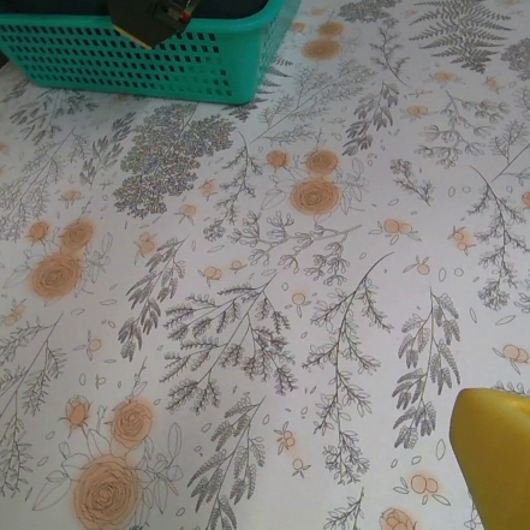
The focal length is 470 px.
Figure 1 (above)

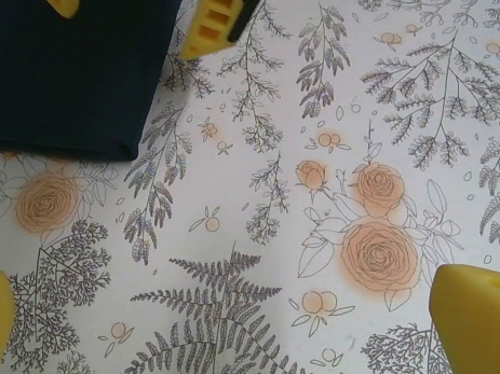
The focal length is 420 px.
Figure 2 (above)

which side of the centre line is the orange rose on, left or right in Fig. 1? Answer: Left.
